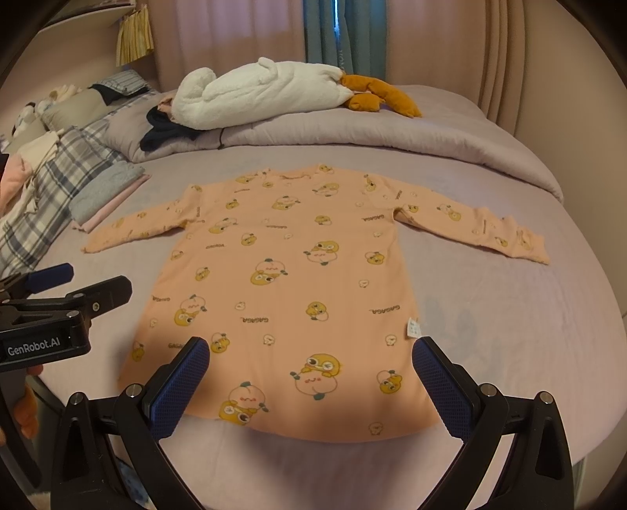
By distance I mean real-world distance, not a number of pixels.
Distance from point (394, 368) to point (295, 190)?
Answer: 353 mm
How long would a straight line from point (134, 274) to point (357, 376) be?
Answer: 372 mm
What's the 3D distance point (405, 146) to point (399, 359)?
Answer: 539 mm
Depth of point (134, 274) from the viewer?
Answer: 326 mm
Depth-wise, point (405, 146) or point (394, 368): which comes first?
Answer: point (394, 368)
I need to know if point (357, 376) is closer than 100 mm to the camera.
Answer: no
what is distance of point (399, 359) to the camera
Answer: 226 mm
